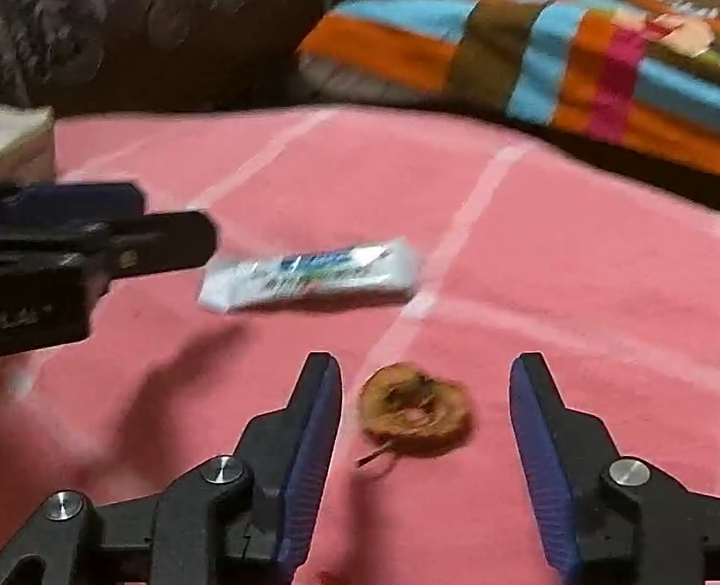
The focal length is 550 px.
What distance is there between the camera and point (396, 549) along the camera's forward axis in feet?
0.389

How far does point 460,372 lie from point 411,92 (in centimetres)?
48.4

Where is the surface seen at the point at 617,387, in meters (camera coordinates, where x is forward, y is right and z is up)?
(0.139, 0.071, -0.028)

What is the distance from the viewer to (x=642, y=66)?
47.3cm

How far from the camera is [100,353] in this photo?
0.562ft

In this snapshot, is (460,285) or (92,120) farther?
(92,120)

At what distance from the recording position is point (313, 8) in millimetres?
1146

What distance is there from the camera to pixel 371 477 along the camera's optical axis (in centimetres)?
13.4

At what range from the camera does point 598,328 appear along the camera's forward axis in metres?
0.155

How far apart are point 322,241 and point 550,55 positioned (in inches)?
16.91

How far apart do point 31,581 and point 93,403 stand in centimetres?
10.5

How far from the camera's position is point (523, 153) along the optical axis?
0.766 ft

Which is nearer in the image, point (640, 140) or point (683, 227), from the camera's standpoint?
point (683, 227)

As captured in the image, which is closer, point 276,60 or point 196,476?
point 196,476

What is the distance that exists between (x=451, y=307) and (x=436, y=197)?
60mm

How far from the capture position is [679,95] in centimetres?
46.0

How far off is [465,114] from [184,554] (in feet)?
1.867

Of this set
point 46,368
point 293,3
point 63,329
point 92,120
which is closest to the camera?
point 63,329

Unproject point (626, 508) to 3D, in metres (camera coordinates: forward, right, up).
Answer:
(0.070, 0.038, -0.033)

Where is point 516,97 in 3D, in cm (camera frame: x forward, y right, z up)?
(53.0, 16.3, 20.3)

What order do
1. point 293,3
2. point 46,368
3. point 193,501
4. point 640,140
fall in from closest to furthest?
1. point 193,501
2. point 46,368
3. point 640,140
4. point 293,3

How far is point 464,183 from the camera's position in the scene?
21.9 centimetres

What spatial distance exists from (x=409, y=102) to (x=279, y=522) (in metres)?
0.567
